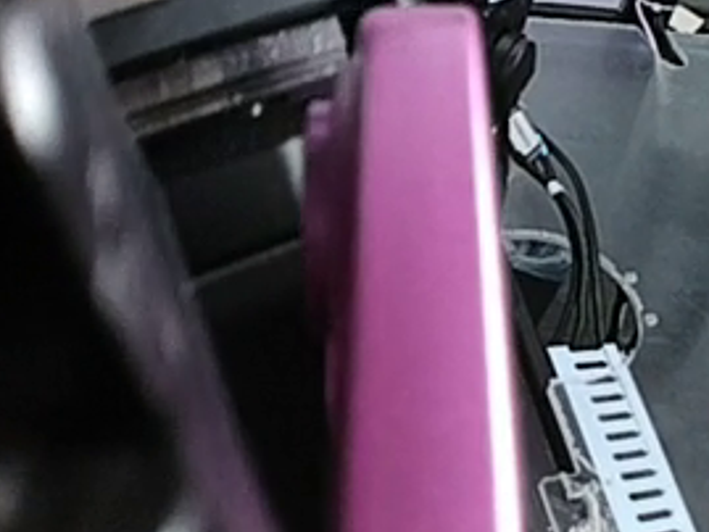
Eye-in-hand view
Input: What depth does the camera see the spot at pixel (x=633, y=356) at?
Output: Approximately 17.6 inches
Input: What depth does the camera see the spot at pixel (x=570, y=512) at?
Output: Approximately 14.9 inches
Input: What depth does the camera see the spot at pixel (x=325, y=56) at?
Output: Approximately 3.7 inches
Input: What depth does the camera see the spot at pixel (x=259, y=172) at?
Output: Approximately 3.4 inches
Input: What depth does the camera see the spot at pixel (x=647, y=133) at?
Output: Approximately 23.3 inches
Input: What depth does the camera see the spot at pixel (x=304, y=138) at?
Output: Approximately 3.4 inches
